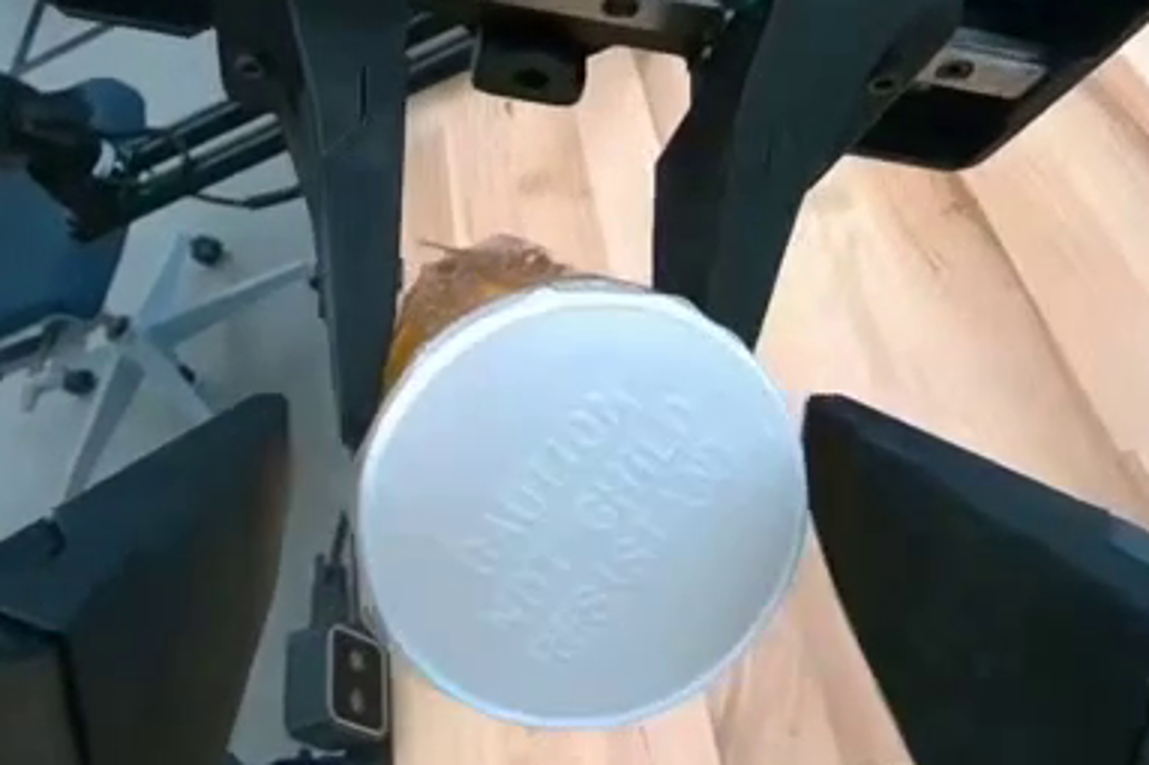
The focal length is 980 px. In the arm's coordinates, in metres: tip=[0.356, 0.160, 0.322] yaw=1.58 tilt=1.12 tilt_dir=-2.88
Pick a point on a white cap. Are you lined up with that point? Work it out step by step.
White cap: pixel (583, 505)
Going straight down, the gripper lands at: (558, 428)
Offset right in the picture: about 0.004 m
Offset up in the picture: about -0.012 m
Picture right, in the arm's axes = (cos(yaw), sin(yaw)) = (cos(1.58), sin(1.58)) = (-0.009, 1.000)
Picture up, in the arm's axes = (-sin(yaw), cos(yaw)) = (-1.000, -0.009)
Move = offset right * picture right + offset up * picture up = 0.004 * (-0.009, 1.000) + (-0.012) * (-1.000, -0.009) = (0.012, 0.004) m
New position = tip + move = (0.356, 0.160) + (0.012, 0.004) = (0.368, 0.164) m
Distance to move = sqrt(0.012^2 + 0.004^2) = 0.013 m
Lined up (within 0.02 m)? 0.013 < 0.02, so yes
